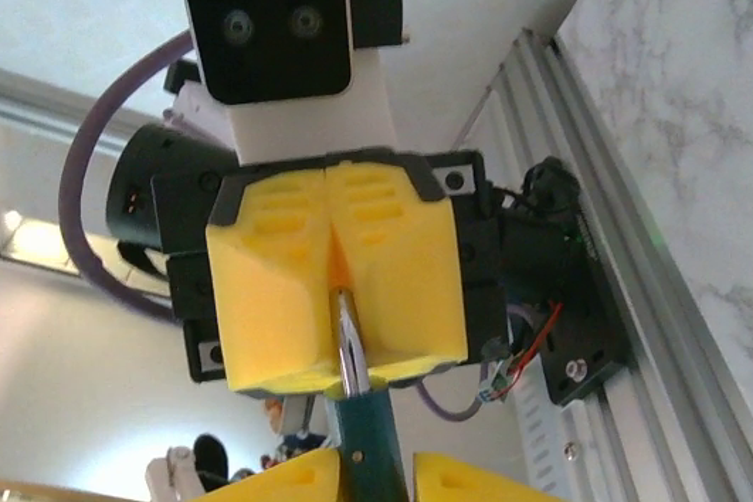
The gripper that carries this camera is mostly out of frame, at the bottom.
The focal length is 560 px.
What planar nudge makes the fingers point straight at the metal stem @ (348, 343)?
Left 0.005 meters / up 0.023 meters
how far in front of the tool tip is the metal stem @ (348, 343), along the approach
0.005 meters
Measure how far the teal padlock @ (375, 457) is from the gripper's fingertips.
0.013 meters
